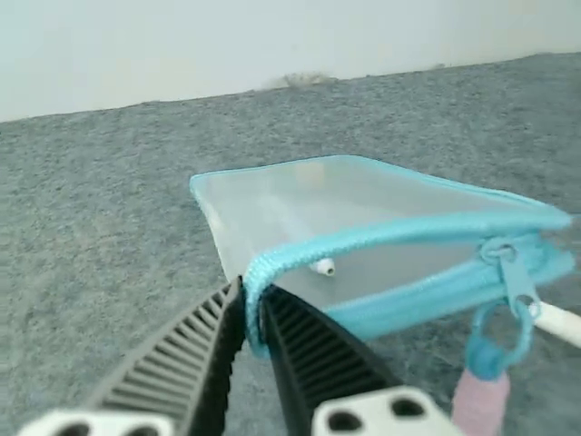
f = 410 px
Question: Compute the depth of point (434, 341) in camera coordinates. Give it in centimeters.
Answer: 22.3 cm.

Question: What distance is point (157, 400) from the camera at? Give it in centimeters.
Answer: 7.9 cm.

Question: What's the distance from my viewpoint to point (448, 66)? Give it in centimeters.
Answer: 46.0 cm.

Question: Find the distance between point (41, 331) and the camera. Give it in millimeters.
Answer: 248 mm.

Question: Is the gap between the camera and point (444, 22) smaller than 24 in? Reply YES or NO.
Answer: YES.

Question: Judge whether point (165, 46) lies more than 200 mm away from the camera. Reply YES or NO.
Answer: YES.

